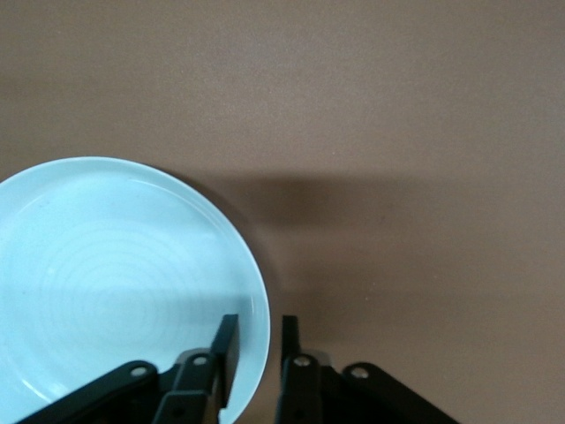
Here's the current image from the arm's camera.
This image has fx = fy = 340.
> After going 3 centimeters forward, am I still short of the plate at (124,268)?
yes
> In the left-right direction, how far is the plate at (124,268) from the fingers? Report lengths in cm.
8.5 left
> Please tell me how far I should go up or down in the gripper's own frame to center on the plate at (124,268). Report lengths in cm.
2.2 up
